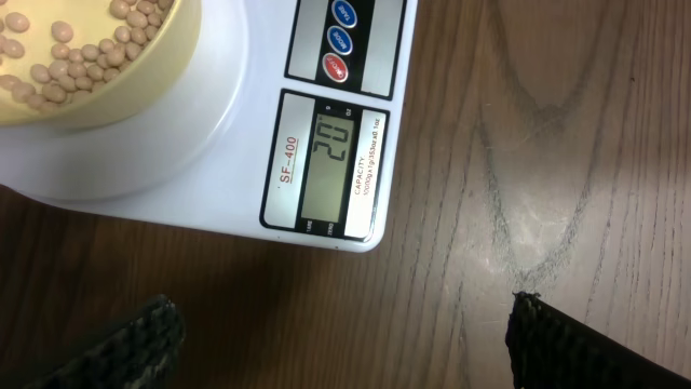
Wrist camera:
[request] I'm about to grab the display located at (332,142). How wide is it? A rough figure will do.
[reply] 2 centimeters
